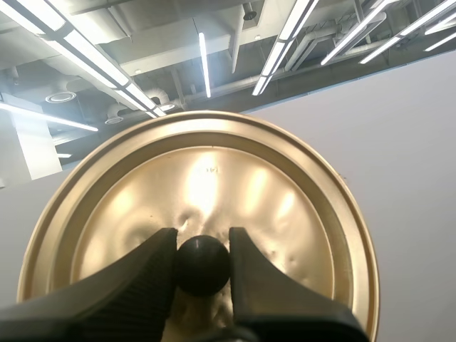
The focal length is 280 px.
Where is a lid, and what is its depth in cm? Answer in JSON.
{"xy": [195, 172], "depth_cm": 14.6}
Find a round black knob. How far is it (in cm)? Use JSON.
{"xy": [201, 256], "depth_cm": 11.6}
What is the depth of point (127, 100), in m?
3.620
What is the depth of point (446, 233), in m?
0.490
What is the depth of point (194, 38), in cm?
349.0
